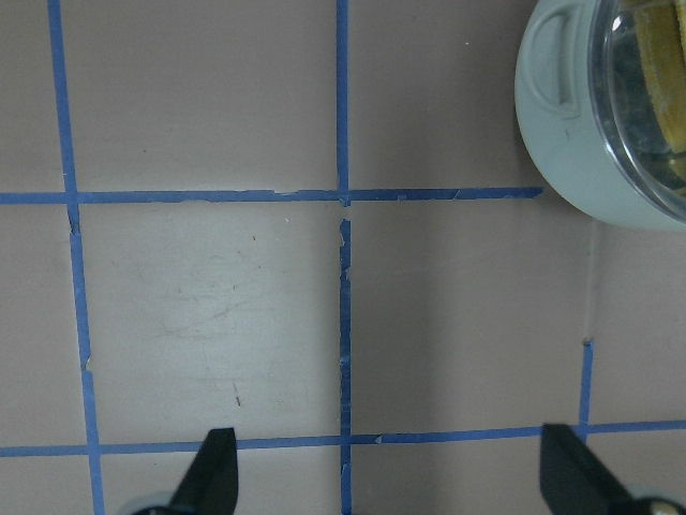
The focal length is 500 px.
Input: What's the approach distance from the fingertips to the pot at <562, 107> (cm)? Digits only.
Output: 18.6
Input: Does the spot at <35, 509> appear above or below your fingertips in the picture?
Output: below
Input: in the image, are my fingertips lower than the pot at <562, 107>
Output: yes
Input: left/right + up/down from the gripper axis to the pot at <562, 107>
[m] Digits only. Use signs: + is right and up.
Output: 0.129, 0.138
